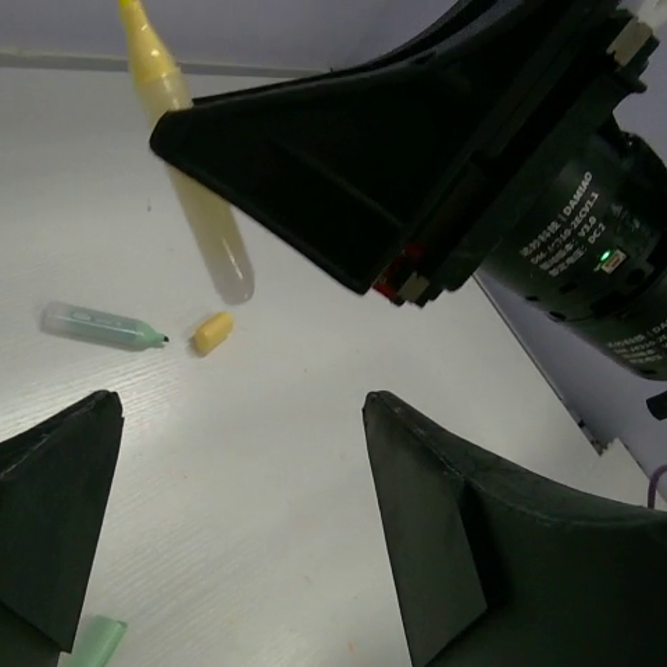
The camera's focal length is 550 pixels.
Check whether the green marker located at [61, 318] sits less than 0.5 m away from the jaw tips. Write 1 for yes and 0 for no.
1
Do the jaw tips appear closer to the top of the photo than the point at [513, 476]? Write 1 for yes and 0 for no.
1.
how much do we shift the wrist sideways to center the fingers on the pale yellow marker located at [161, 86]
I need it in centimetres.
2.4 cm left.
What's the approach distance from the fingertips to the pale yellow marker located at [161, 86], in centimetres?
7.8 cm.
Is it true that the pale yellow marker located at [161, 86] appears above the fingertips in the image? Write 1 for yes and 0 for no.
1.
